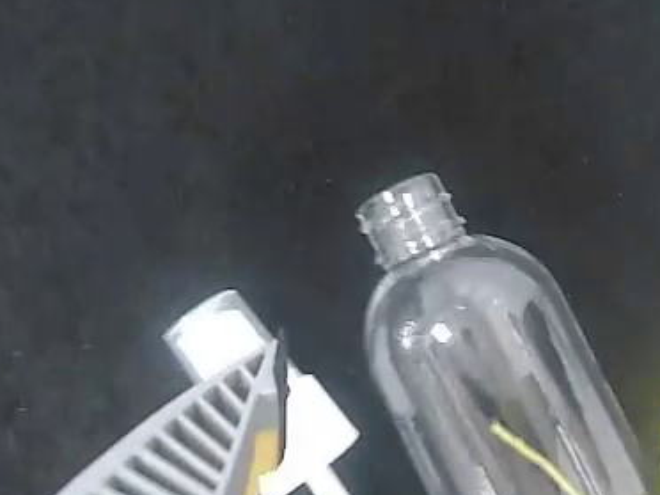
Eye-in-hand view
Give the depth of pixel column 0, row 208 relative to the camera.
In this image, the depth of pixel column 0, row 208 is roughly 20.2 centimeters.
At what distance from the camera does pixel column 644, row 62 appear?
The estimated depth of pixel column 644, row 62 from the camera is 21.0 centimeters.
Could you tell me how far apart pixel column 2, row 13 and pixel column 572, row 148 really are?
In the real scene, pixel column 2, row 13 and pixel column 572, row 148 are separated by 14.9 centimeters, point to point.
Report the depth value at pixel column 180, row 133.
Pixel column 180, row 133 has a depth from the camera of 20.6 centimeters.
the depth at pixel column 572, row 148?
Along the camera's viewing axis, pixel column 572, row 148 is 20.5 centimeters out.
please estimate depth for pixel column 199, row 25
The picture puts pixel column 199, row 25 at a depth of 21.2 centimeters.
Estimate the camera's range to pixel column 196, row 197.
The distance between the lens and pixel column 196, row 197 is 20.2 centimeters.
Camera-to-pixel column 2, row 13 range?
The camera depth at pixel column 2, row 13 is 21.3 centimeters.
